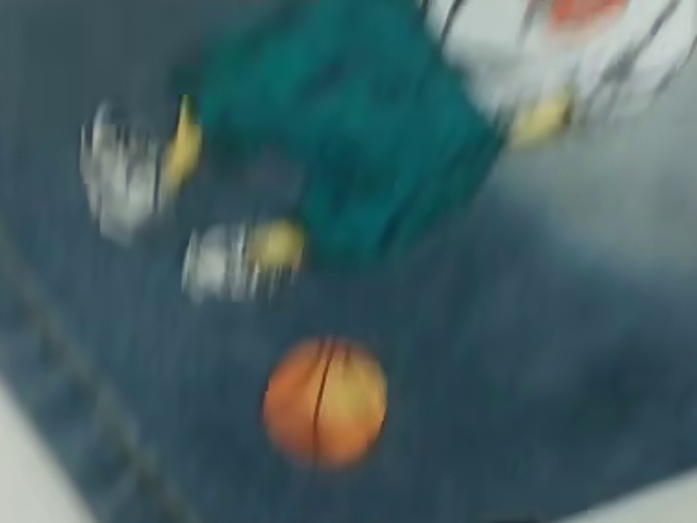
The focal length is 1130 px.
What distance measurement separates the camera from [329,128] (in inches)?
10.69

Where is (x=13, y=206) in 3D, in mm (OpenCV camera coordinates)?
(-82, -13, 284)

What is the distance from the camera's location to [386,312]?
27.0 cm

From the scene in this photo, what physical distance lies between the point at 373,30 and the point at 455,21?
0.062 feet

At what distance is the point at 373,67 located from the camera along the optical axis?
270 millimetres

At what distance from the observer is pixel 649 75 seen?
261 mm

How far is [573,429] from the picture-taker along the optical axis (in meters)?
0.26

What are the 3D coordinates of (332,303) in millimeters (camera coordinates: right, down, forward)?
(-4, 10, 272)

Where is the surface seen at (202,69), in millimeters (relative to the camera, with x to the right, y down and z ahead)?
(-34, -45, 276)

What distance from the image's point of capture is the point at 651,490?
26.3cm

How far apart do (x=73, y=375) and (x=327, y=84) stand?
9.5 centimetres

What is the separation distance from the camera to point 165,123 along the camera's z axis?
0.28 metres

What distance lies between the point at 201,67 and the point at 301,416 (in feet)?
0.28

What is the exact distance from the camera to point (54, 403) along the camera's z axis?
0.28 meters

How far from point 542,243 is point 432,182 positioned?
0.096 feet

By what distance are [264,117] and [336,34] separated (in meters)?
0.03

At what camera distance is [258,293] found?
27.5 cm
